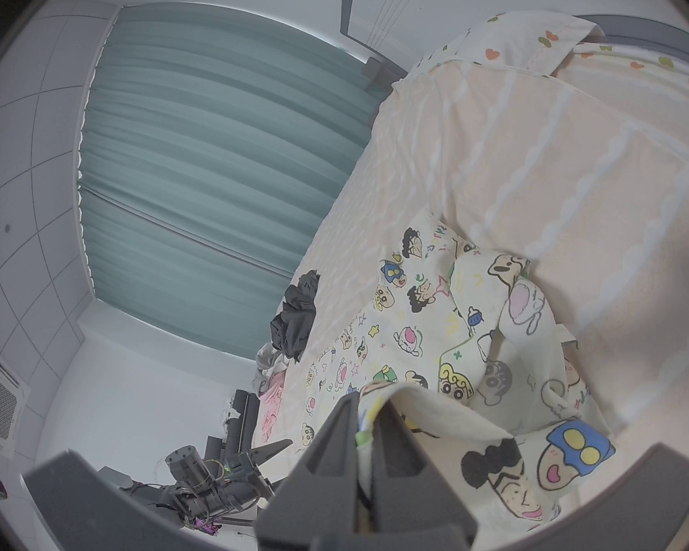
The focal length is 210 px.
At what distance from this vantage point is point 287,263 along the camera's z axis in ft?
6.208

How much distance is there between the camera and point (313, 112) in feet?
4.070

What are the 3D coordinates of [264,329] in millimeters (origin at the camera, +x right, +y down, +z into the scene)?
(-917, 613, 2322)

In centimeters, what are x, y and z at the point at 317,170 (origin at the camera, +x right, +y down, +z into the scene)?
(-20.1, -75.9, 145.7)

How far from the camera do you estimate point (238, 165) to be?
1369mm

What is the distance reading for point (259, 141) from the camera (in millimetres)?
1292

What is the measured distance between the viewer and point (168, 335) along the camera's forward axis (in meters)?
2.238

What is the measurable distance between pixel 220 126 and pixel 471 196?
5.518 ft

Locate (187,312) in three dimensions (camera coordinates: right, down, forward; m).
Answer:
(-1.785, 0.404, 2.084)

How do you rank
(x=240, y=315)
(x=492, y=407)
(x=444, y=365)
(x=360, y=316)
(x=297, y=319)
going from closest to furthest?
1. (x=492, y=407)
2. (x=444, y=365)
3. (x=360, y=316)
4. (x=297, y=319)
5. (x=240, y=315)

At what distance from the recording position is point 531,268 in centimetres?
15.7

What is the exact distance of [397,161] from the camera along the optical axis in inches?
18.73

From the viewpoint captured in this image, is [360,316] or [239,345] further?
[239,345]

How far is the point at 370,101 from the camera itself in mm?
1234

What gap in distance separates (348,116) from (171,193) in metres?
1.483

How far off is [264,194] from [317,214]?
0.443m

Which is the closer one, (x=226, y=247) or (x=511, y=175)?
(x=511, y=175)

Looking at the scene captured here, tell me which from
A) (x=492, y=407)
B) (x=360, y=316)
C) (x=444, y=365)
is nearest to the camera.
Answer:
(x=492, y=407)

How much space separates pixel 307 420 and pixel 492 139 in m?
0.629

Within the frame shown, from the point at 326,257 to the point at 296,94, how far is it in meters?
1.183

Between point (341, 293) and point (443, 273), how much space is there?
390 mm

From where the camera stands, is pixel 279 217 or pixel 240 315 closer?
pixel 279 217

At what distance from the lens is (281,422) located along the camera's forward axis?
2.173 feet
